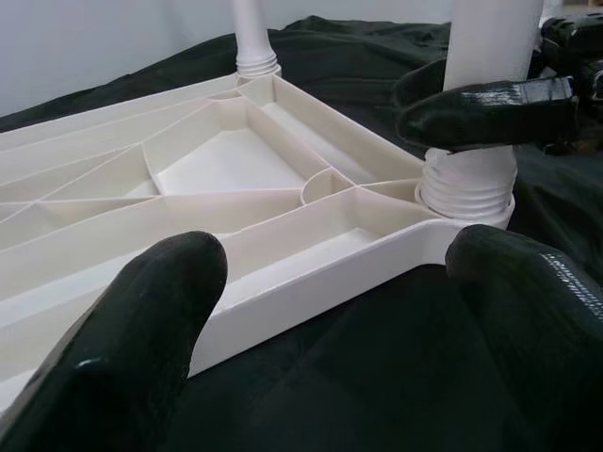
[request] Tell me the distance from the viewpoint to the spot at column 243, row 433. (Unit: millimetres) Roughly is fine. Return JSON.
[reply] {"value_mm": 153}
[request] How far off is the spot at column 236, row 102 from whoever took this picture, in millimetres? Roughly is fine. Return JSON.
[reply] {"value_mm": 360}
[request] Give me the depth of the spot at column 89, row 74. (Unit: millimetres) Roughly is fine. Return JSON.
[reply] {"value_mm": 490}
[request] Is the spot at column 417, row 219 nearer to the point the photo was taken from than the spot at column 151, row 410? Return JSON.
[reply] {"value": false}
[request] Need depth of the spot at column 344, row 179 from the camera. (Unit: millimetres) Roughly is fine. Return JSON.
[reply] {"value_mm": 241}
